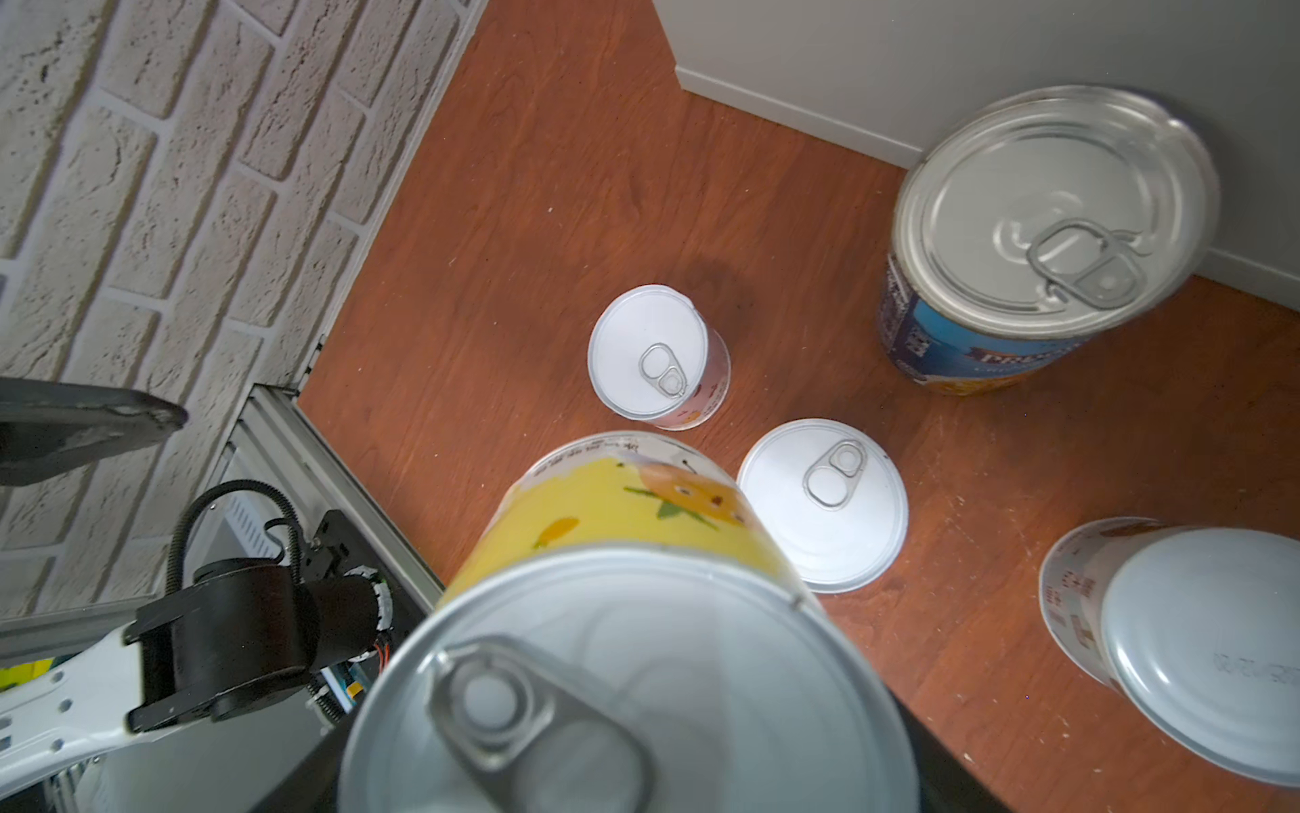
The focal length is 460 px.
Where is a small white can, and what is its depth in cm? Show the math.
Pixel: (657, 357)
Endpoints: (606, 405), (705, 322)
Span in pixels = sqrt((705 - 606)^2 + (405 - 322)^2) = 129 px
Real span ≈ 7.3 cm
Depth = focal length * real span / span in pixels = 460 * 7.3 / 129 = 26.0 cm
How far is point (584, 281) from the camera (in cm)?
36.7
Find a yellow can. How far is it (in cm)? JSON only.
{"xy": [620, 486], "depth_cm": 7.9}
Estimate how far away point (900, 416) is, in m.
0.260
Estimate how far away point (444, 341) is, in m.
0.425
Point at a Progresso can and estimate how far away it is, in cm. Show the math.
Pixel: (1058, 210)
Endpoints: (973, 117), (1092, 335)
Span in pixels = sqrt((1092 - 973)^2 + (335 - 117)^2) = 248 px
Real span ≈ 8.4 cm
Depth = focal length * real span / span in pixels = 460 * 8.4 / 248 = 15.6 cm
